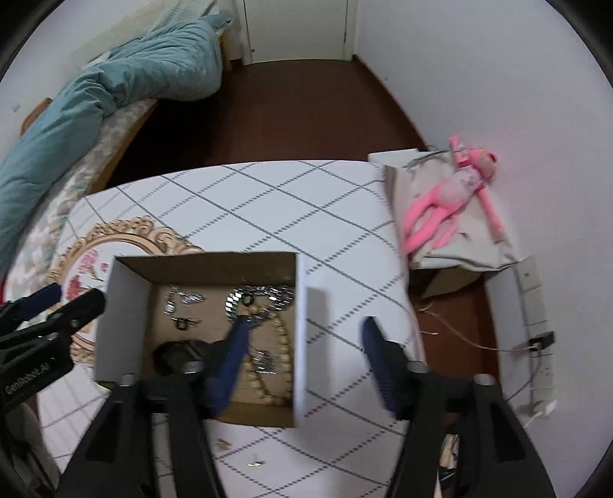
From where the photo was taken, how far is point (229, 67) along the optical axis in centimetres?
137.6

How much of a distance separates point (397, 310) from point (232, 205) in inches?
8.59

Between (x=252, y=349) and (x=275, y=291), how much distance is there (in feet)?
0.19

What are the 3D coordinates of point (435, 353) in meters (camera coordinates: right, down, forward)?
(0.388, 0.278, 0.589)

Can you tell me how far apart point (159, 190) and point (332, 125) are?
3.222ft

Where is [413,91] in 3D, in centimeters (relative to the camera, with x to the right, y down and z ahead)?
(51.5, -80.0, 81.9)

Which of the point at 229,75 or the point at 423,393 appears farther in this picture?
the point at 229,75

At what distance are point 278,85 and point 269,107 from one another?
13.01 inches

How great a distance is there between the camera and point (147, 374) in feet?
0.61

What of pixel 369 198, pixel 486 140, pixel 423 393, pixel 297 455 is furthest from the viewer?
pixel 486 140

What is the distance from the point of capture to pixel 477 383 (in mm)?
60

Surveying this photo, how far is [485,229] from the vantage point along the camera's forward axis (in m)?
0.53

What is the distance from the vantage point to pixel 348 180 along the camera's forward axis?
11.16 inches

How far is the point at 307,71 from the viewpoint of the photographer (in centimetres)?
134.2

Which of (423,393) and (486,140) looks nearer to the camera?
(423,393)

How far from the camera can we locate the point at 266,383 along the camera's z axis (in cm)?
18.8

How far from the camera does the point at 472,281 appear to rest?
1.923ft
